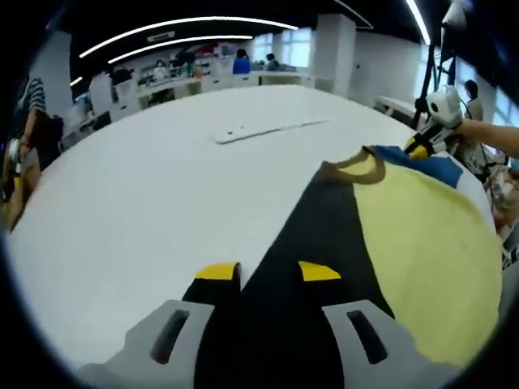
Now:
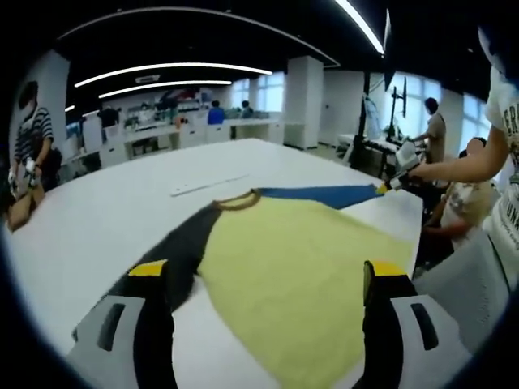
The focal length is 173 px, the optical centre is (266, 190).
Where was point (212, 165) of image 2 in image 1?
[267, 105]
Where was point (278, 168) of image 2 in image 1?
[354, 118]
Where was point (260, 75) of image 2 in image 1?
[285, 30]
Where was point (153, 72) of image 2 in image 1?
[168, 29]
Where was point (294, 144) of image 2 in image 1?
hidden
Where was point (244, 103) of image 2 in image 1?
[269, 56]
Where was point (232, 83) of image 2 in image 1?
[253, 38]
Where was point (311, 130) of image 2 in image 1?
[341, 87]
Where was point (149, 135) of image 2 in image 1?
[166, 87]
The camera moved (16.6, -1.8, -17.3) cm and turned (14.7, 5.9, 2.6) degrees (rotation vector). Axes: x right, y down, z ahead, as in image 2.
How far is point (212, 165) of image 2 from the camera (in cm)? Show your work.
In image 1: (267, 105)
Lens distortion: too large to triangulate
Depth ≈ 67.5 cm
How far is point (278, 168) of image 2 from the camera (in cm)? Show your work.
In image 1: (354, 118)
Lens distortion: too large to triangulate
Depth ≈ 68.9 cm
